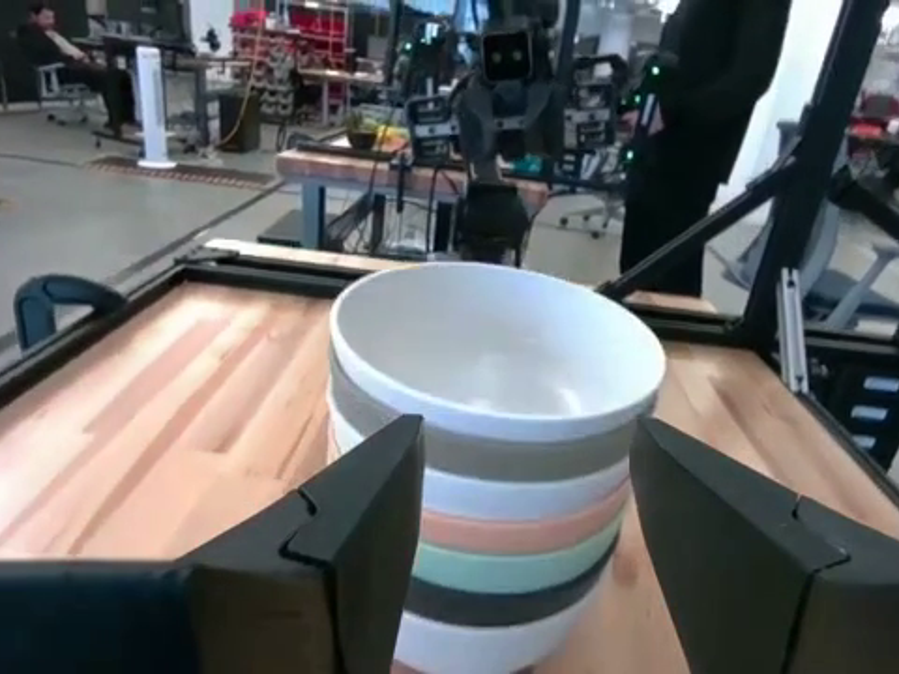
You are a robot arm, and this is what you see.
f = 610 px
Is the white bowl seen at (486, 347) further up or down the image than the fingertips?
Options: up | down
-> up
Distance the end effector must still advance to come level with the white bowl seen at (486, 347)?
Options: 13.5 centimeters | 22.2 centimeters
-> 22.2 centimeters
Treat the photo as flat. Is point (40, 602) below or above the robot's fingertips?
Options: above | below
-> below
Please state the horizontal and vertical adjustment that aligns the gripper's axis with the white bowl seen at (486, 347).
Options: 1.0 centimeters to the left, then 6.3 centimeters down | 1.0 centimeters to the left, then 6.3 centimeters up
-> 1.0 centimeters to the left, then 6.3 centimeters down
